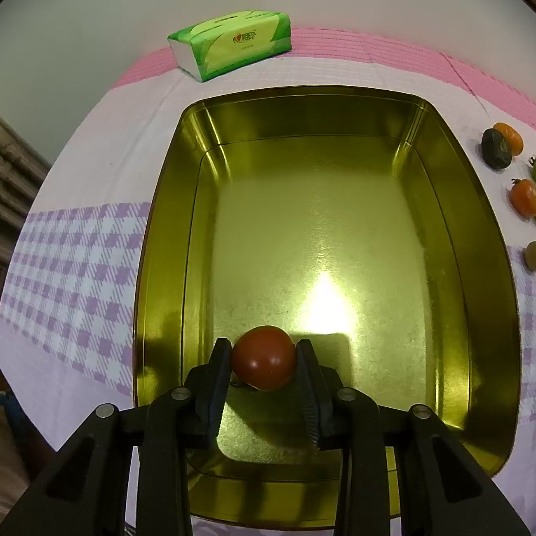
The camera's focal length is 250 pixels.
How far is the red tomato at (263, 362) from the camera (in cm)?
11.4
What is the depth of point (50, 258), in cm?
18.2
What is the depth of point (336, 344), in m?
0.128
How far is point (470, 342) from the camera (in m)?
0.110
